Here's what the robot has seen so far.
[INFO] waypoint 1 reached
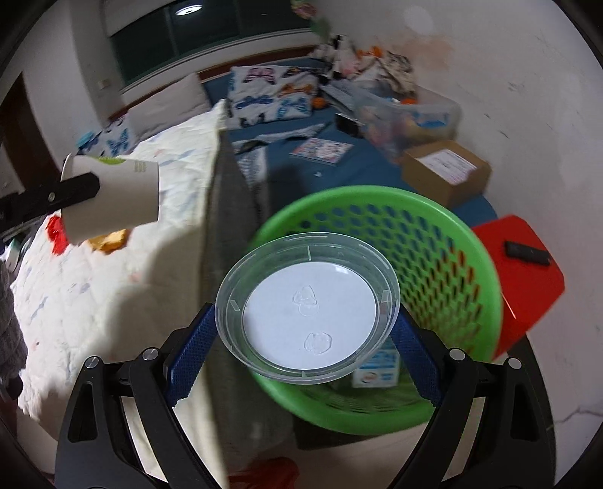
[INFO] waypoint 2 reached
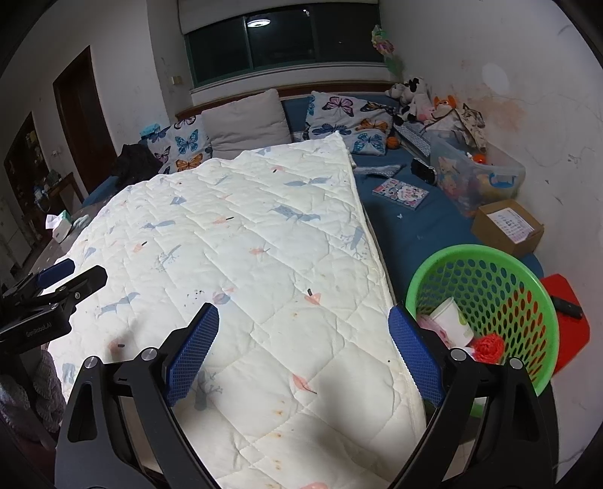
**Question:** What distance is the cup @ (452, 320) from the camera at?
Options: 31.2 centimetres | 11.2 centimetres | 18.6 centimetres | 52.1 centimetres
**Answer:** 31.2 centimetres

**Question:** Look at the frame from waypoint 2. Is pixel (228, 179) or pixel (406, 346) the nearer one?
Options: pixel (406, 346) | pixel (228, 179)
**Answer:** pixel (406, 346)

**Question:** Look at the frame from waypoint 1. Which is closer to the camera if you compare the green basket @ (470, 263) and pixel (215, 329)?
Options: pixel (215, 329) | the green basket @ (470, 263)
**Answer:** pixel (215, 329)

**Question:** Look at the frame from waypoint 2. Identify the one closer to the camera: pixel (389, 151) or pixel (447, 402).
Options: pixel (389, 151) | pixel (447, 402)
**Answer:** pixel (447, 402)

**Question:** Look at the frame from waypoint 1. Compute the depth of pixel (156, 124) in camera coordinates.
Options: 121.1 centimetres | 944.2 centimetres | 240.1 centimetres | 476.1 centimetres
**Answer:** 121.1 centimetres

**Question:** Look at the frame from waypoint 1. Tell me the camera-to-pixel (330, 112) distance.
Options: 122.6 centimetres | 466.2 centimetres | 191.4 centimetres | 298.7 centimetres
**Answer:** 122.6 centimetres

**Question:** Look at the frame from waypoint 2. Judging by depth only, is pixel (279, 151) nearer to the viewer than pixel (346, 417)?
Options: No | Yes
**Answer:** No

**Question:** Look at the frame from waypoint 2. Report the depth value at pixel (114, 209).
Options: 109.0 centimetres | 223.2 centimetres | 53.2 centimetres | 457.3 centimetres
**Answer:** 53.2 centimetres

